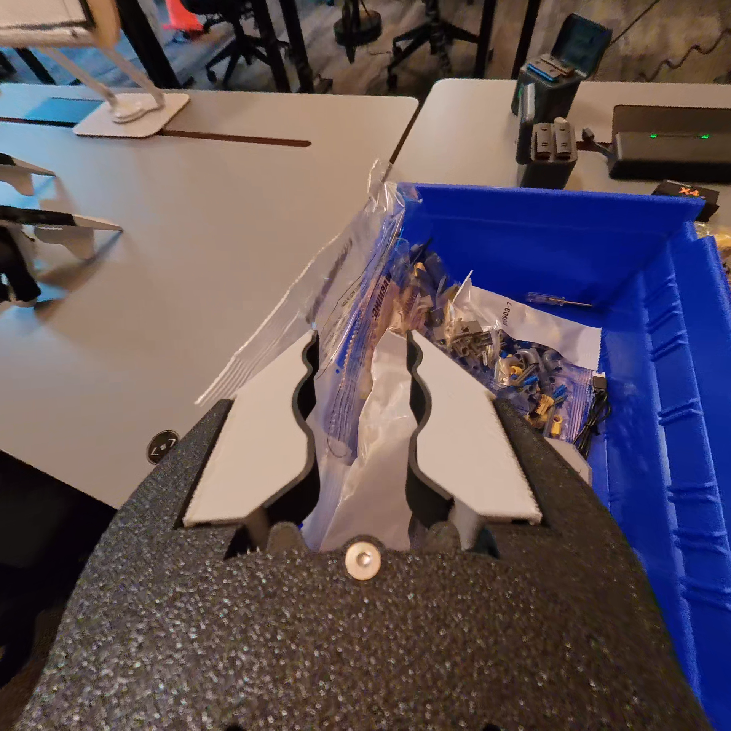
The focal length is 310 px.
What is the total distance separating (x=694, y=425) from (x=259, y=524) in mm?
235

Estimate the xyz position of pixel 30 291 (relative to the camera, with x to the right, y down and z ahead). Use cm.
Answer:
(-44.0, -9.7, 40.3)

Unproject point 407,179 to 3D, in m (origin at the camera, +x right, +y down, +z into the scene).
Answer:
(0.058, -0.255, 0.422)

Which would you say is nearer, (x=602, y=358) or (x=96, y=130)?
(x=602, y=358)

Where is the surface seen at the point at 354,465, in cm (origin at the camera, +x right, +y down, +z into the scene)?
(-0.6, 5.2, 16.0)

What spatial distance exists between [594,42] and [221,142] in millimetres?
584

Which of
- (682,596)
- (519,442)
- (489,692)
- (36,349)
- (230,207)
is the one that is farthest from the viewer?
(230,207)

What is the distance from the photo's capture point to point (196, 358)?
13.90 inches

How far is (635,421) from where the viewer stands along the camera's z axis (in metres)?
0.216

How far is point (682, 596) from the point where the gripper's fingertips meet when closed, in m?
0.210

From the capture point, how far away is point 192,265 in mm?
426

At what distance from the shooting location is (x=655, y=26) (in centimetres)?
191.0

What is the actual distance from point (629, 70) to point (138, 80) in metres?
2.491

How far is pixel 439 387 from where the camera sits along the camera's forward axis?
0.323ft

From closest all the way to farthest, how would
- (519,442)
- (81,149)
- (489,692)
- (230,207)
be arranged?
1. (489,692)
2. (519,442)
3. (230,207)
4. (81,149)

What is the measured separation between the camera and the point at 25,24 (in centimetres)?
50.7

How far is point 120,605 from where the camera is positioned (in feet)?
0.163

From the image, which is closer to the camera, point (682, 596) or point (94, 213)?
point (682, 596)

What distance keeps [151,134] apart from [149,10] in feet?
9.006

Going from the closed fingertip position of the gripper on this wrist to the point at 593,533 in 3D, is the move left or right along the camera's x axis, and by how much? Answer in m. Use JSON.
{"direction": "right", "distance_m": 0.044}

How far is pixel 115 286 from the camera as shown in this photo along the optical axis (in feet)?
1.399

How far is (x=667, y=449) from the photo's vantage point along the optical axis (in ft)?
0.609

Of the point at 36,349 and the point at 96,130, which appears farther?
the point at 96,130

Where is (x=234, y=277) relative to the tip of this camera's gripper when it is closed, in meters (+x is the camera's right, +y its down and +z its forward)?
(-0.173, -0.102, 0.253)

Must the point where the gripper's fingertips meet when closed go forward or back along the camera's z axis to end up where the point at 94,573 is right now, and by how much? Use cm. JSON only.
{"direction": "back", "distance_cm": 9.9}

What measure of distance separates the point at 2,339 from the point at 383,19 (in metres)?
3.540

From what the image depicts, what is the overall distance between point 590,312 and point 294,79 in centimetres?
283.8
